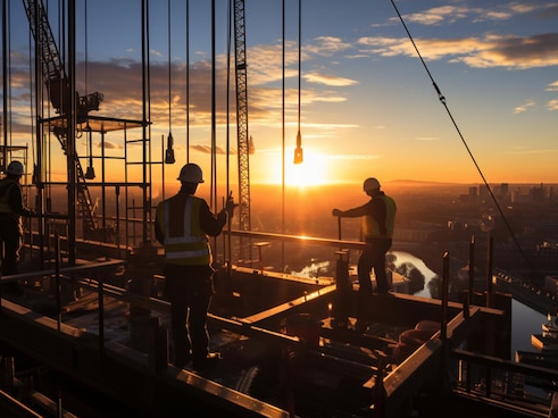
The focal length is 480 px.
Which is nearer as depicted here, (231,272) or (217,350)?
(217,350)

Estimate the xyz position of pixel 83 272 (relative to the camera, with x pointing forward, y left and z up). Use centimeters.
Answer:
(929, 391, -126)

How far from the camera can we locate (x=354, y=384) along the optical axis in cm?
657

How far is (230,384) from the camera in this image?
592 centimetres

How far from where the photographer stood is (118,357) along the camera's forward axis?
552 cm

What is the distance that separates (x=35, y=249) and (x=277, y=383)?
11.3 meters

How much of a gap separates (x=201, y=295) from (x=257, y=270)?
17.6 feet

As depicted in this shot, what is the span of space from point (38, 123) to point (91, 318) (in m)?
5.24

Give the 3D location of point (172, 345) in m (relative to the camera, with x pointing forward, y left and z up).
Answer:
(6.79, 1.54, -1.98)

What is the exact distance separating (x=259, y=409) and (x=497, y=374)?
60.1 meters

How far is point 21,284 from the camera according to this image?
32.5 ft

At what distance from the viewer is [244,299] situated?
1081 cm

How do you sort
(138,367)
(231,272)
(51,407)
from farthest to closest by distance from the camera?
(231,272) → (51,407) → (138,367)

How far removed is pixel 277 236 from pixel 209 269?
4.12 metres

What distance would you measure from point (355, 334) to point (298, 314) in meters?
1.70

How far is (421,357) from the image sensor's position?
19.1 ft

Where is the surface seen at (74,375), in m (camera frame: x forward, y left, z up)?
(6.05, 2.66, -2.17)

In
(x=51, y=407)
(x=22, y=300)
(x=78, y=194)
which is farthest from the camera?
(x=78, y=194)

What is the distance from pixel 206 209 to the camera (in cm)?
567

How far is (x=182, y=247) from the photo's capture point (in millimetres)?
5664

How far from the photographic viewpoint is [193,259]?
5665mm

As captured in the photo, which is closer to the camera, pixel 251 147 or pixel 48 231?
pixel 48 231

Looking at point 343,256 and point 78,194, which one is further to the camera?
point 78,194
